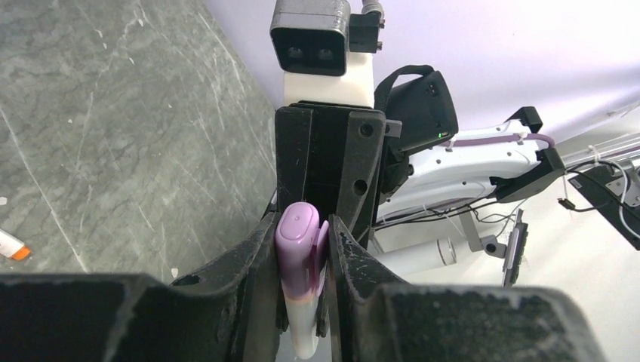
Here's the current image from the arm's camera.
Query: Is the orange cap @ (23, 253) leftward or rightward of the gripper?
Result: left
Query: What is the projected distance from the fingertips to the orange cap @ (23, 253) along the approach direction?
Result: 1.1 in
